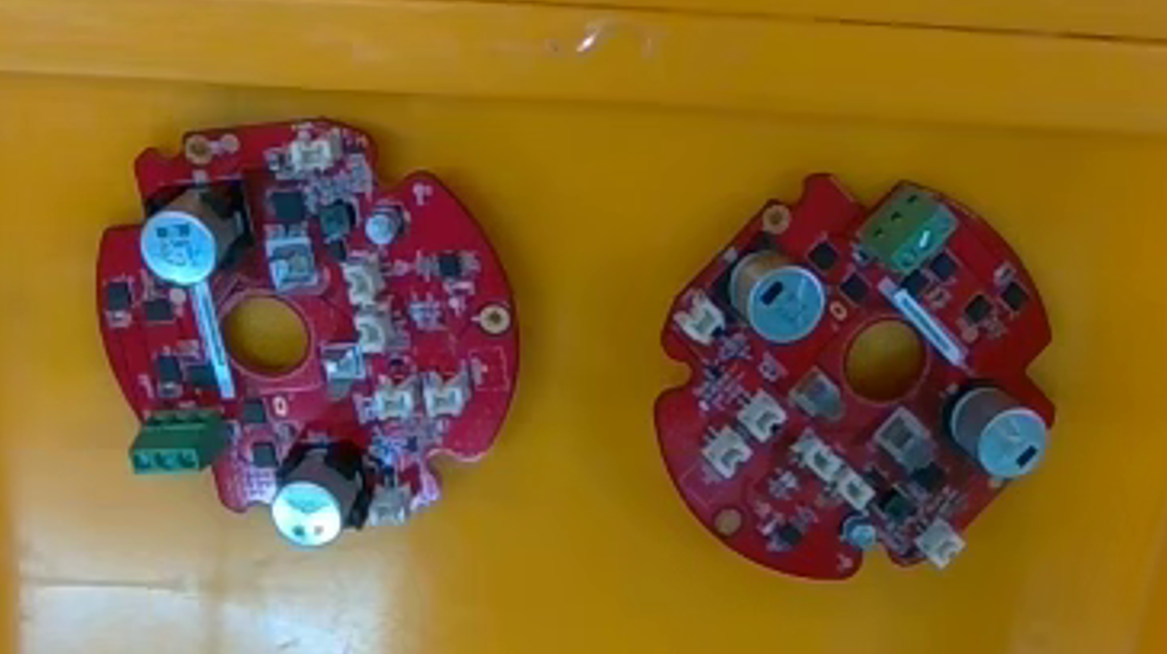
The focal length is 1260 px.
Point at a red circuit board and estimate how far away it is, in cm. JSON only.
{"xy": [771, 453], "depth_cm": 27.6}
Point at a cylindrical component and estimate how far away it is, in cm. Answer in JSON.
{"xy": [995, 431], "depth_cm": 26.9}
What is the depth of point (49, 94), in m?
0.256
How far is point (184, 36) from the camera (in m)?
0.190
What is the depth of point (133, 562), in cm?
29.3
